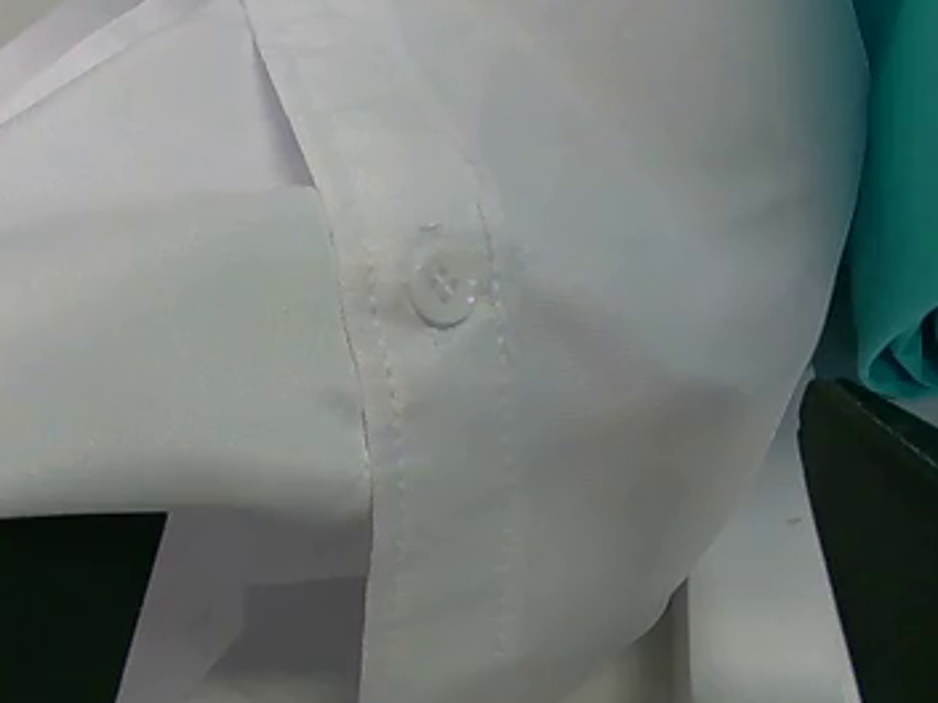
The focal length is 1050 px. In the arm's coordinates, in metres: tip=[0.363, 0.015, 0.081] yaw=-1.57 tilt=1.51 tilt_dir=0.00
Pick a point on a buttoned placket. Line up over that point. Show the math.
Buttoned placket: pixel (425, 275)
Spot straight below the gripper: (483, 402)
Gap right in the picture ≈ -0.004 m
Gap up in the picture ≈ 0.001 m
Picture right, in the arm's axes = (cos(yaw), sin(yaw)) = (cos(-1.57), sin(-1.57)) = (0.001, -1.000)
Picture up, in the arm's axes = (-sin(yaw), cos(yaw)) = (1.000, 0.001)
Move = gap right × picture right + gap up × picture up = -0.004 × (0.001, -1.000) + 0.001 × (1.000, 0.001) = (0.001, 0.004) m
New position = tip + move = (0.363, 0.015) + (0.001, 0.004) = (0.364, 0.019) m
Length of the move = √(0.001² + 0.004²) = 0.004 m
Already lined up (within 0.02 m)? 0.004 < 0.02, so yes
